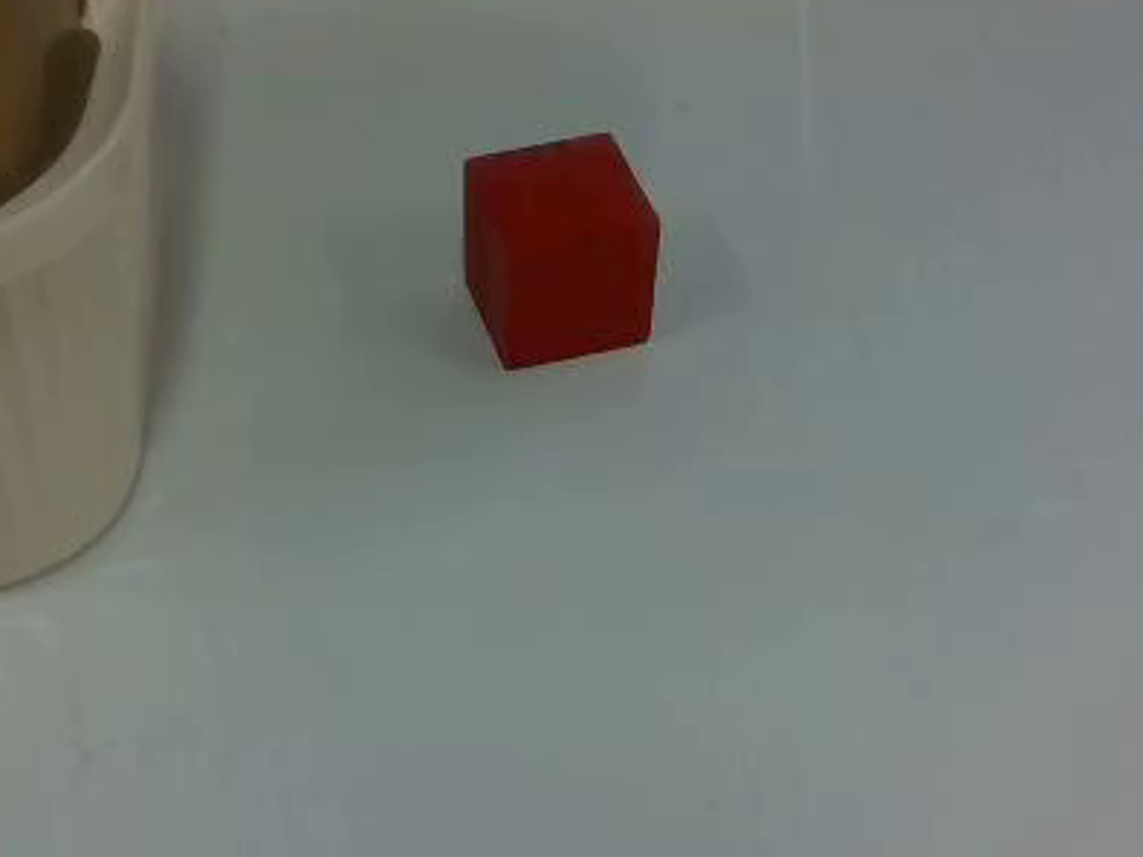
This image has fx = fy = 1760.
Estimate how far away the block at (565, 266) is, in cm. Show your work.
Actual span ≈ 6.7 cm
Endpoints: (543, 145), (583, 359)
Span in pixels = sqrt((583 - 543)^2 + (359 - 145)^2) = 218 px
Depth = focal length * actual span / span in pixels = 1760 * 6.7 / 218 = 54.1 cm
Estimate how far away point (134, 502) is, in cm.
52.3
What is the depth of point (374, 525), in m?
0.51
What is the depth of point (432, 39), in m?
0.68
